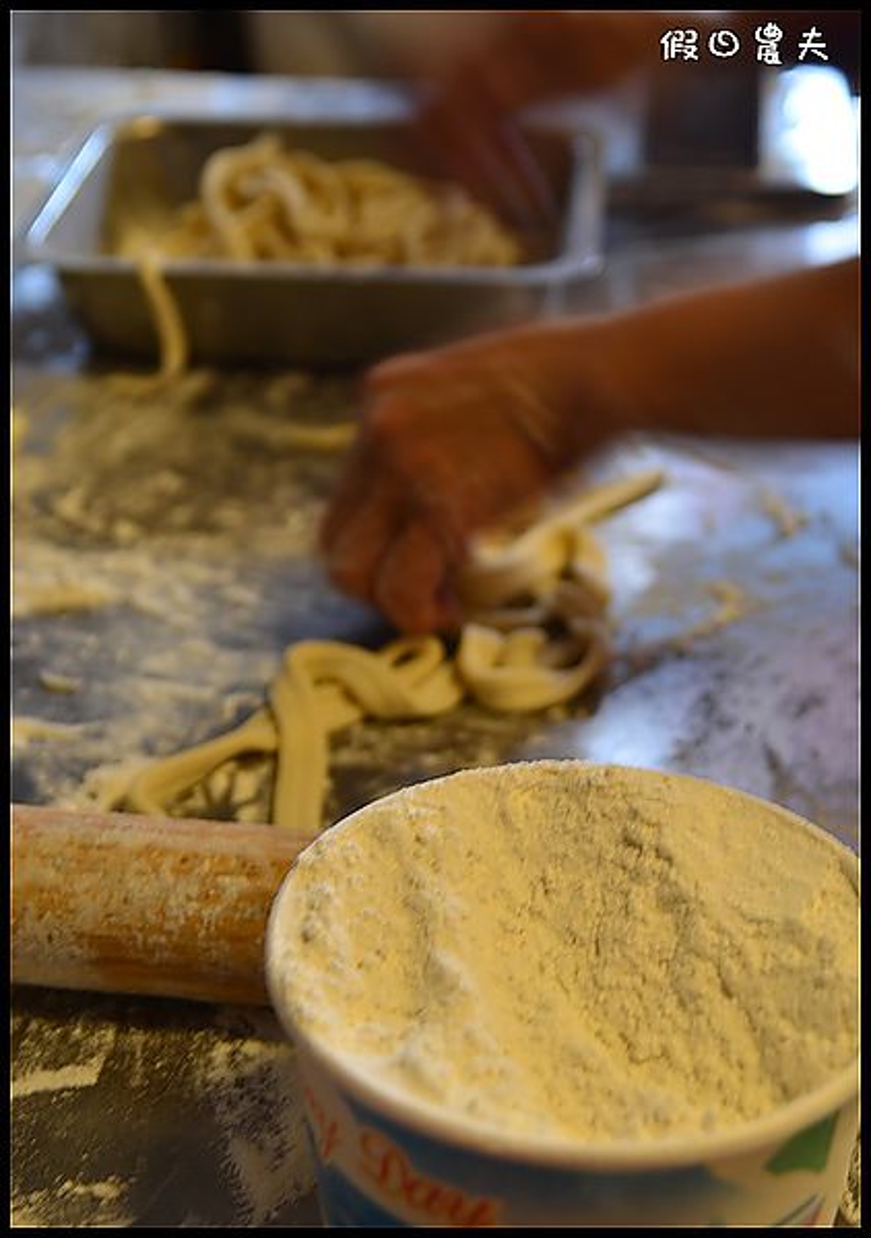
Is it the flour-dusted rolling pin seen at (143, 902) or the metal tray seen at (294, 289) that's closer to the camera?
The flour-dusted rolling pin
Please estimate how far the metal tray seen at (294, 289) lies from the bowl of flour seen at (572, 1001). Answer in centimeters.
Roughly 50cm
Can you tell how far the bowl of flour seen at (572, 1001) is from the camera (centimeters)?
Roughly 50cm
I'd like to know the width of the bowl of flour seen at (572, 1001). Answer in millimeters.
Roughly 141mm
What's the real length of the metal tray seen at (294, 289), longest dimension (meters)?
Roughly 0.27m
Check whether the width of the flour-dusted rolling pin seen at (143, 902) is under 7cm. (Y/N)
Y
